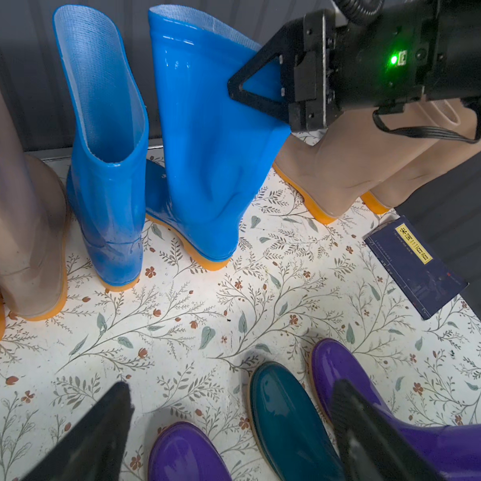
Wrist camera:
For alignment with the dark teal rain boot seen at x=294, y=445, what lateral step should the arm take?
[A] left by 7.6 cm
[B] right by 7.6 cm
B
For the gripper to line up with the beige boot seen at x=1, y=193, what vertical move in the tool frame is needed?
[A] up by 3.9 cm
[B] down by 3.9 cm
A
How much more forward travel do the fingers need to be level with the bright blue boot seen at x=222, y=139?
[A] 37.6 cm
[B] 23.4 cm
B
Q: in the gripper's frame, how should the end effector translate to align with the bright blue boot seen at x=222, y=139?
[A] left by 0.6 cm, up by 4.8 cm
[B] left by 0.6 cm, down by 4.8 cm
A
